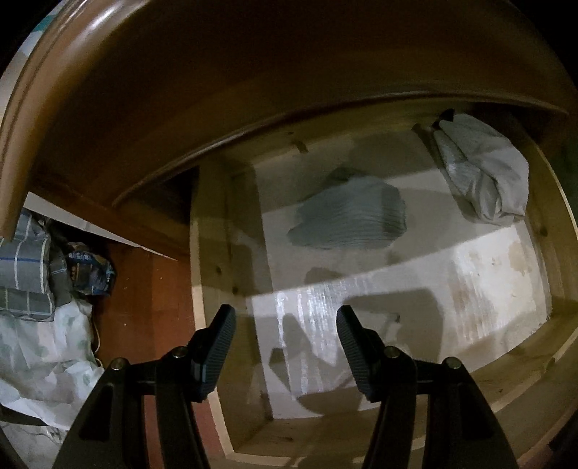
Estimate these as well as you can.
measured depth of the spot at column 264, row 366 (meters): 0.18
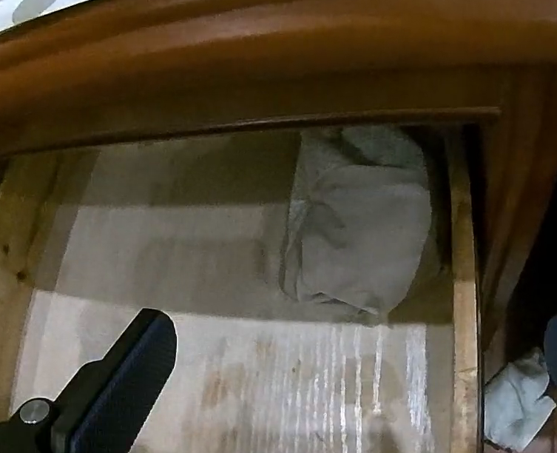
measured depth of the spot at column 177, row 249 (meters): 0.33
